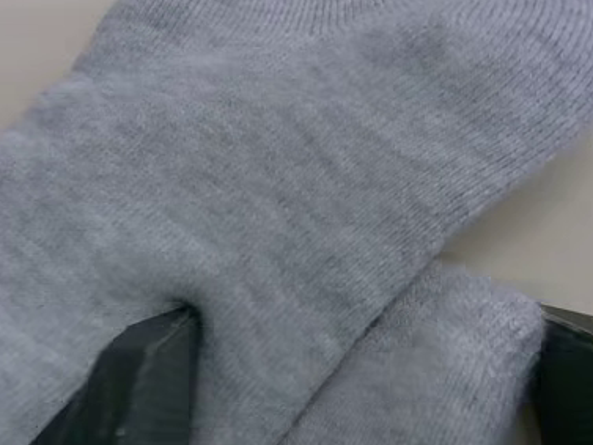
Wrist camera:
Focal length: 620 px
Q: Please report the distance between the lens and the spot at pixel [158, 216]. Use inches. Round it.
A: 4 in
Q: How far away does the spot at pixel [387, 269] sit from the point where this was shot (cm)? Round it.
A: 9 cm
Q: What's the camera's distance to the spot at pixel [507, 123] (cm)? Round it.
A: 9 cm
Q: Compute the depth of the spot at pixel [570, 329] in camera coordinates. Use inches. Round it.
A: 3 in
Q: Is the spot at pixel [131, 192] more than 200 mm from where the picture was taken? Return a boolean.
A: False
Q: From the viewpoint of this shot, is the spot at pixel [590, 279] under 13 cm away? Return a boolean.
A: True
